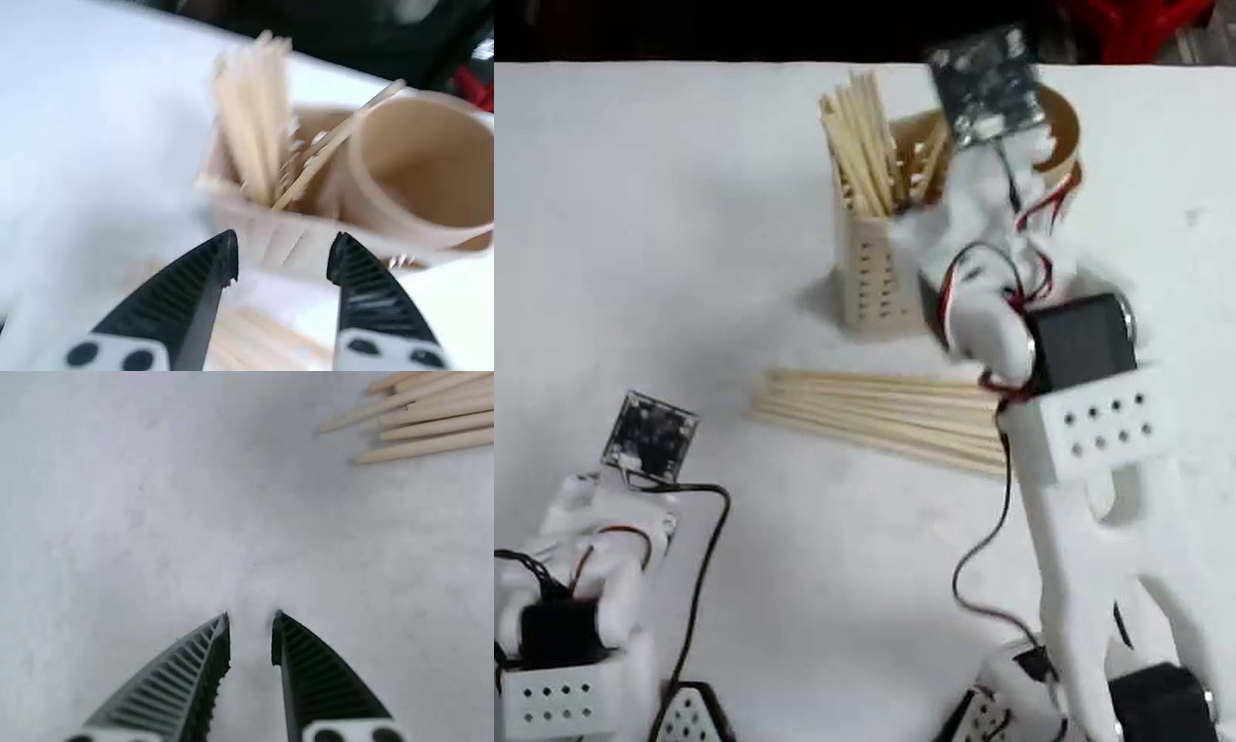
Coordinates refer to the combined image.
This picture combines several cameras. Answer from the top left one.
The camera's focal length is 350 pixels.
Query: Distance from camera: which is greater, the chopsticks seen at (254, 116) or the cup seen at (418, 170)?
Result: The cup
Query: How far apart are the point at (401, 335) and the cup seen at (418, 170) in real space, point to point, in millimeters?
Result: Approx. 165 mm
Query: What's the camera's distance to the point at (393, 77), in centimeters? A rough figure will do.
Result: Approx. 66 cm
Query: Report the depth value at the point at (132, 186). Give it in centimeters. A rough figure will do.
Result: Approx. 35 cm
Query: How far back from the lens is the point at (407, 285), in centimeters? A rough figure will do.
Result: Approx. 31 cm
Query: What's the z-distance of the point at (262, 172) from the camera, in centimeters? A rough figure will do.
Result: Approx. 20 cm
